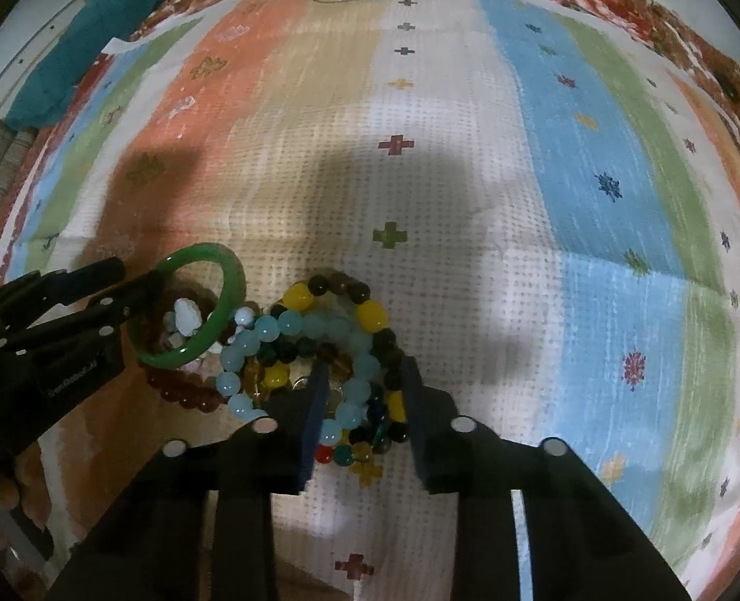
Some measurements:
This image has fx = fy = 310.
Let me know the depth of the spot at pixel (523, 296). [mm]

129 mm

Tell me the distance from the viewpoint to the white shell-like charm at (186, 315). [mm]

132 mm

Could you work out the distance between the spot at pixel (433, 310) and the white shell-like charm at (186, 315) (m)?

0.12 m

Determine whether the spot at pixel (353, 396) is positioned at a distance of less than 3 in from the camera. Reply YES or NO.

NO

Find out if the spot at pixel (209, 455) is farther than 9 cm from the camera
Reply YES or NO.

NO

